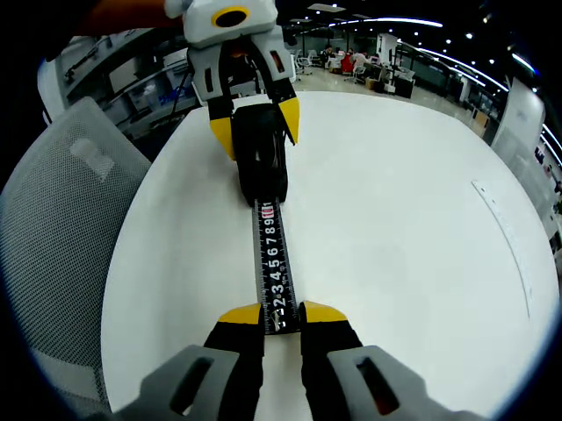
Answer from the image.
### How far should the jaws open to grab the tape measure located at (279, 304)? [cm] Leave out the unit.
2.3

